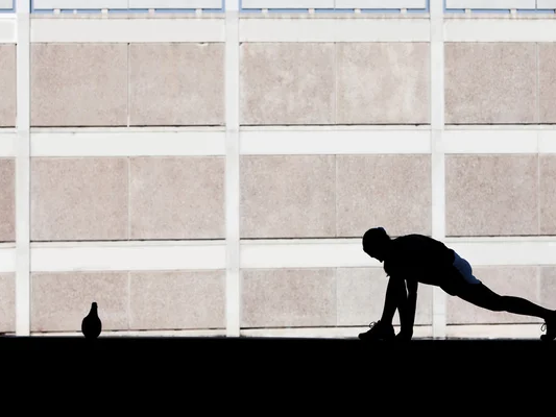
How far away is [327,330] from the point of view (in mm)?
23949

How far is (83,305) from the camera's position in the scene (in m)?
23.9

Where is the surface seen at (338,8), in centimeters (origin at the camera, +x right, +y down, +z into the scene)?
(103, -340, 2429)

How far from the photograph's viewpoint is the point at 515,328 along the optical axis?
2415 centimetres

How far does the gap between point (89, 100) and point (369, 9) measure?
5.00 m

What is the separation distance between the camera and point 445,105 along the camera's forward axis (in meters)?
24.2

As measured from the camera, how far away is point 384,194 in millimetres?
24194

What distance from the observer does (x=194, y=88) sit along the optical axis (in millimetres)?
24071

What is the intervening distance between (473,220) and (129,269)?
5842 mm

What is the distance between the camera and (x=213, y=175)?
24084mm

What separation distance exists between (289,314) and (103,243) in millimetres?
3331

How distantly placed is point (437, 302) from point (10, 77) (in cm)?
813

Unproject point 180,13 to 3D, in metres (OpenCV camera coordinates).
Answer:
(-1.64, -3.30, 24.15)

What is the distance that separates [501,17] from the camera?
24.3 meters

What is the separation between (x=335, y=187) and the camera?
24.1 metres

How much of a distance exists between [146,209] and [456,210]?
5.23 m

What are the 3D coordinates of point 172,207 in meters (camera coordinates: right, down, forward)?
(-1.77, -0.01, 23.98)

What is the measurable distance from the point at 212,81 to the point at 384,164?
3.22 meters
